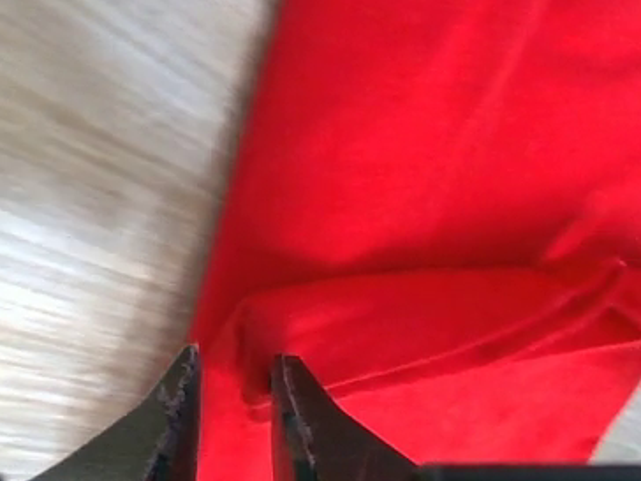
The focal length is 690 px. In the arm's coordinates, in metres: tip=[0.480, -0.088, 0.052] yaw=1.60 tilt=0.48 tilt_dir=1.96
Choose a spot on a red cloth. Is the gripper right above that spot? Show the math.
Red cloth: at (537, 106)
Spot straight below the gripper: (177, 268)
Offset right in the image ≈ 0.098 m
Offset up in the image ≈ 0.028 m
Image right, in the arm's axes = (cos(yaw), sin(yaw)) = (cos(1.60), sin(1.60)) = (-0.029, 1.000)
Image up, in the arm's axes = (-sin(yaw), cos(yaw)) = (-1.000, -0.029)
Move = offset right × image right + offset up × image up = 0.098 × (-0.029, 1.000) + 0.028 × (-1.000, -0.029) = (-0.031, 0.097) m
Target = tip + move = (0.480, -0.088) + (-0.031, 0.097) = (0.449, 0.009) m
Distance to move = √((-0.031)² + 0.097²) = 0.102 m
Lined up (within 0.02 m)? 0.102 ≥ 0.02, so no
